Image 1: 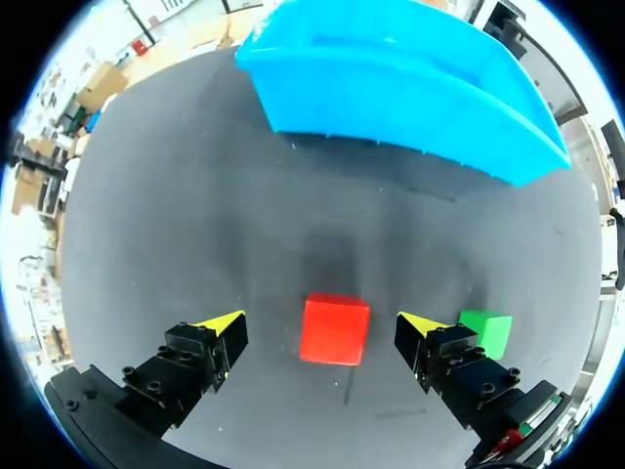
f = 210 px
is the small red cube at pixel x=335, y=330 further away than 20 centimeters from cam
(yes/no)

no

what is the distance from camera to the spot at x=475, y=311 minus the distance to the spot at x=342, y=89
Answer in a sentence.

The spot at x=475, y=311 is farther from the camera than the spot at x=342, y=89 by 2.3 centimeters.

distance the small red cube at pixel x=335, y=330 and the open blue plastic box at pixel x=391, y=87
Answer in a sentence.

The distance from the small red cube at pixel x=335, y=330 to the open blue plastic box at pixel x=391, y=87 is 11.5 centimeters.

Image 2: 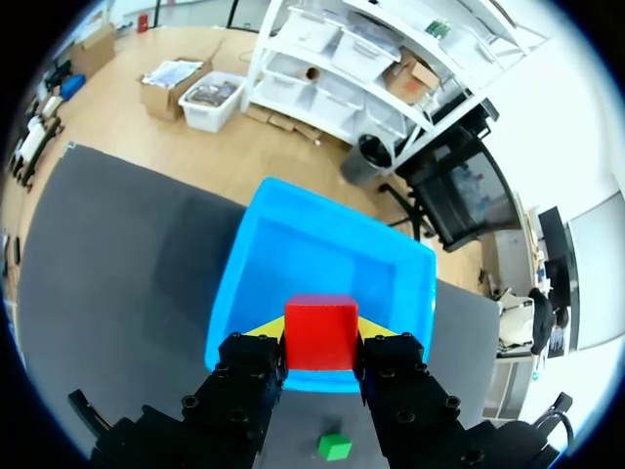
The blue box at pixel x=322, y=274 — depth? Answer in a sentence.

The range from the camera to the blue box at pixel x=322, y=274 is 24.4 centimeters.

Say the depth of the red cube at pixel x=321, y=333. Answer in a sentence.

From the viewpoint of this photo, the red cube at pixel x=321, y=333 is 9.2 centimeters away.

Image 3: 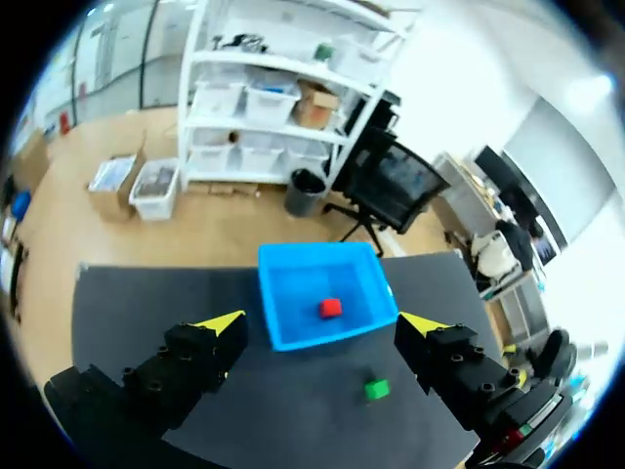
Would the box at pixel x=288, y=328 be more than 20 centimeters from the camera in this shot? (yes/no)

yes

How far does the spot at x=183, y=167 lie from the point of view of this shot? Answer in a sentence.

From the viewpoint of this photo, the spot at x=183, y=167 is 110.5 centimeters away.

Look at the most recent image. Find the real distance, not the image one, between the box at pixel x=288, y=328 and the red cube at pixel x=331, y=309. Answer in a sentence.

The actual distance between the box at pixel x=288, y=328 and the red cube at pixel x=331, y=309 is close to 8.2 centimeters.

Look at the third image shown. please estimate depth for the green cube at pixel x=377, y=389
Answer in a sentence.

The camera depth at the green cube at pixel x=377, y=389 is 28.2 centimeters.

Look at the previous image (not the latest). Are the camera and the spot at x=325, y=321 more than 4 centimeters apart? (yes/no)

yes

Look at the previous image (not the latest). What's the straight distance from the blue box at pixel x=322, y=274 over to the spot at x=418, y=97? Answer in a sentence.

distance from the blue box at pixel x=322, y=274 to the spot at x=418, y=97 is roughly 114.5 centimeters

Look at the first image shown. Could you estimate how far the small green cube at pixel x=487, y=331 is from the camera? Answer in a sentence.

Relative to the camera, the small green cube at pixel x=487, y=331 sits at a depth of 8.3 centimeters.

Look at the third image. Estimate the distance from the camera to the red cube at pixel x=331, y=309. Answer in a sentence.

The depth of the red cube at pixel x=331, y=309 is 34.6 centimeters.

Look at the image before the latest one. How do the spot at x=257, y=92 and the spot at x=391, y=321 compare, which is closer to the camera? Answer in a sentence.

Of the spot at x=391, y=321 and the spot at x=257, y=92, the one nearer the lens is the spot at x=391, y=321.

